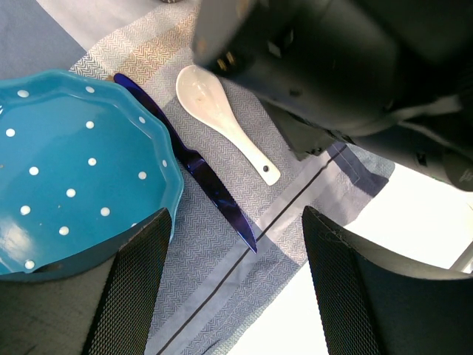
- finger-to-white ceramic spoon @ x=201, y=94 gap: 15.5 centimeters
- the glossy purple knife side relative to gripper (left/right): left
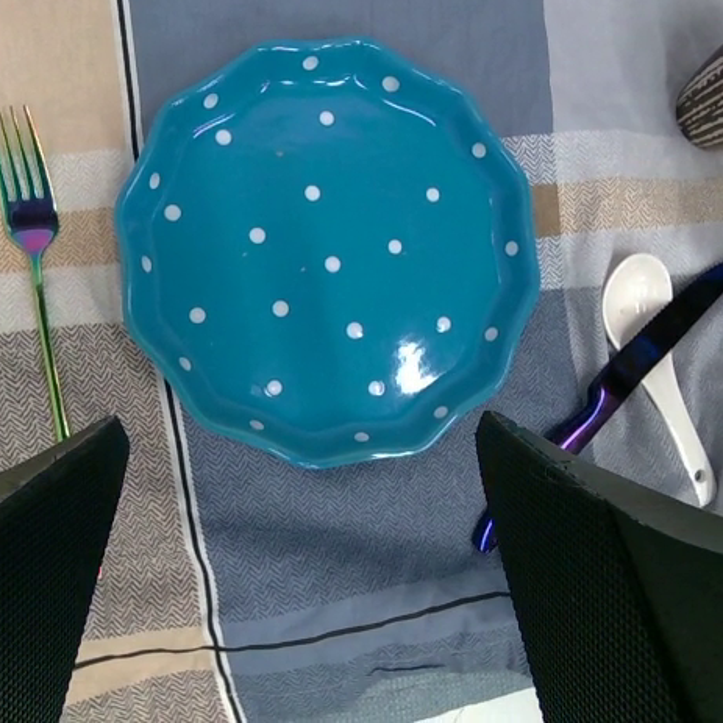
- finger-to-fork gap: 18.5 centimeters
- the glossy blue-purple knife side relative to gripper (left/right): right
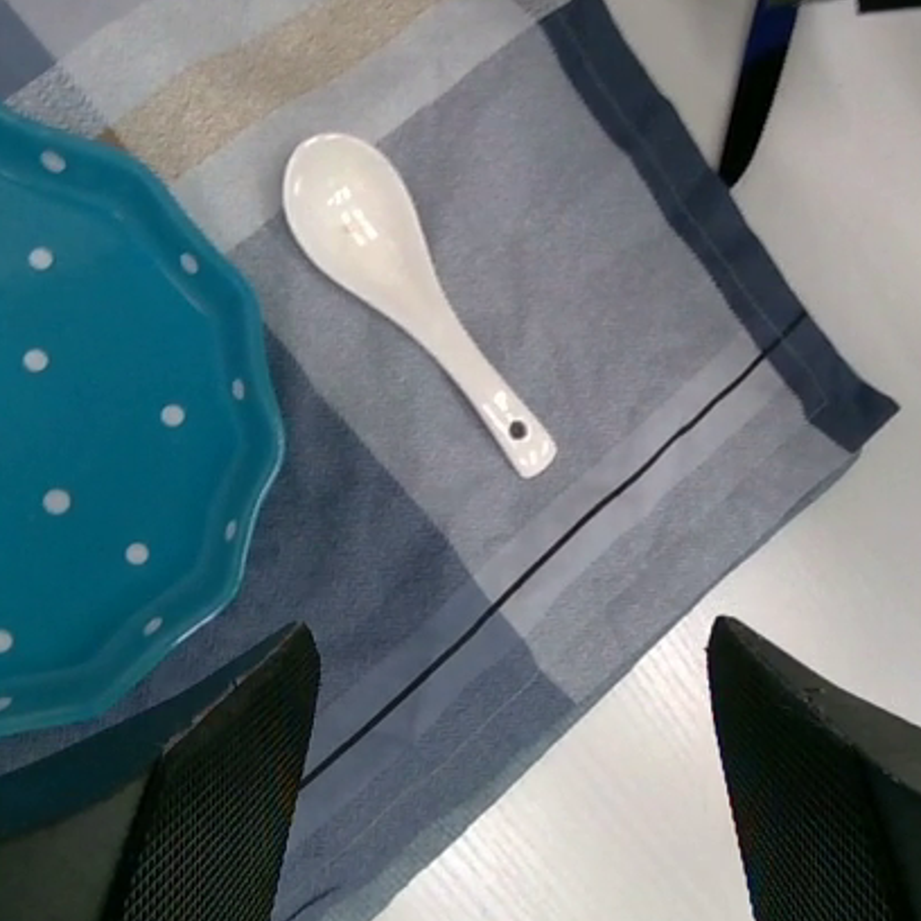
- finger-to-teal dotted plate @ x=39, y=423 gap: 20.4 centimeters
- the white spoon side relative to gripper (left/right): left
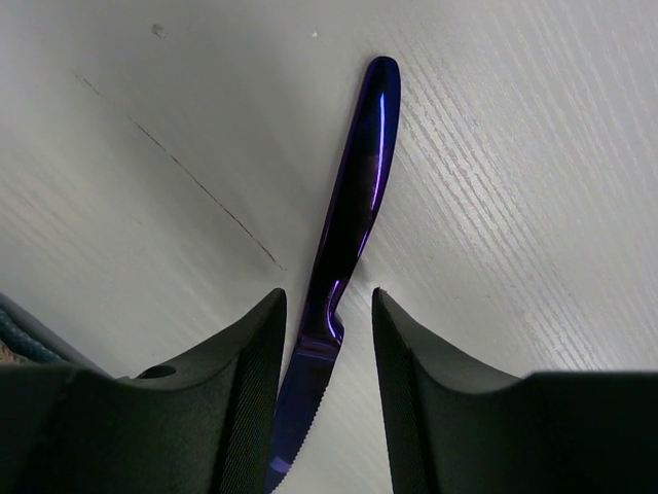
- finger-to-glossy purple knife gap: 4.7 centimeters
